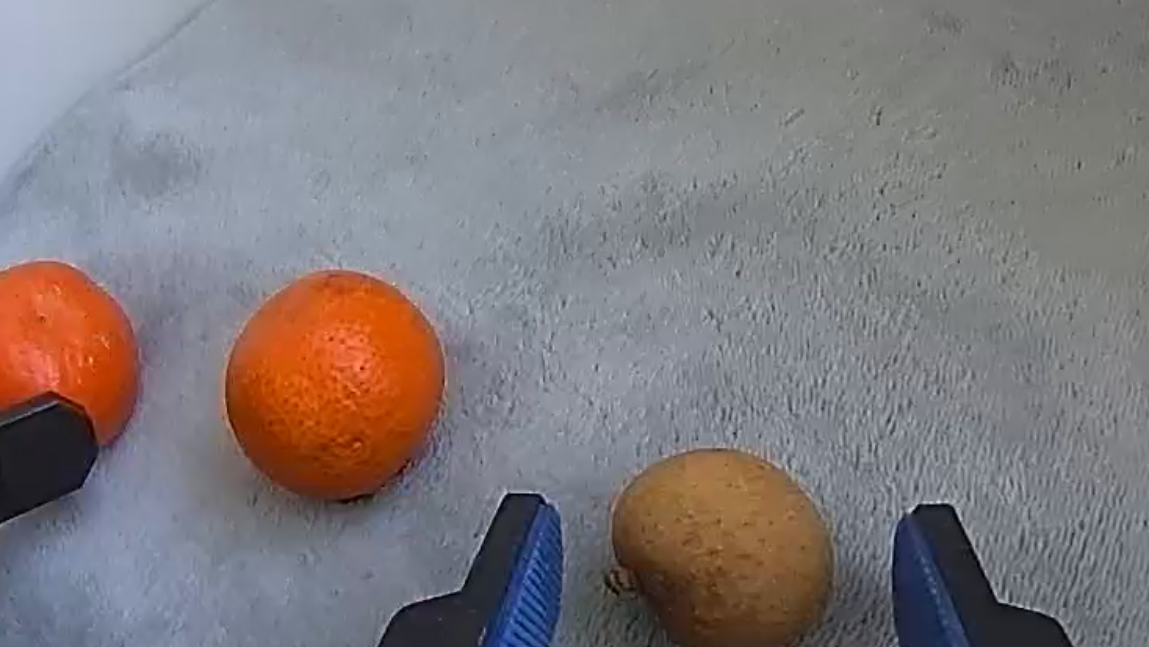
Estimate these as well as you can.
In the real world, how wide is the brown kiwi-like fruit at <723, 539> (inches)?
About 1.2 inches.
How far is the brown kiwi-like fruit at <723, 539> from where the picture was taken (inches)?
About 4.6 inches.
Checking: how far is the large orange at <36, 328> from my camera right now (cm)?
About 14.5 centimeters.
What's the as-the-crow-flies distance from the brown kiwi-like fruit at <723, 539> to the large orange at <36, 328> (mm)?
About 131 millimeters.
